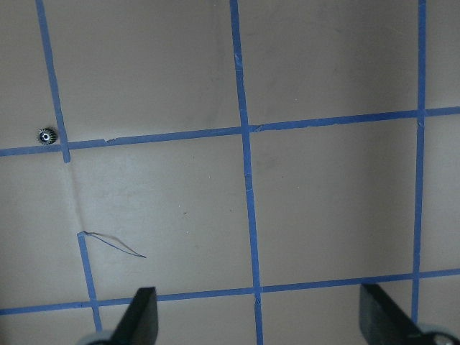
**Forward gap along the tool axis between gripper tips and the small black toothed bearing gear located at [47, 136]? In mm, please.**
It's 297 millimeters.

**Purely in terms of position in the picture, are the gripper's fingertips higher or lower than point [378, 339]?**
In the picture, the gripper's fingertips appear higher than point [378, 339].

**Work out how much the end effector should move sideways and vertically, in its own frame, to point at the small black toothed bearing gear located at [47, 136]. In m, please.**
The gripper should go 0.261 meters to the left and 0.073 meters up.

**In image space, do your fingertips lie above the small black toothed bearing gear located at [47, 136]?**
No.

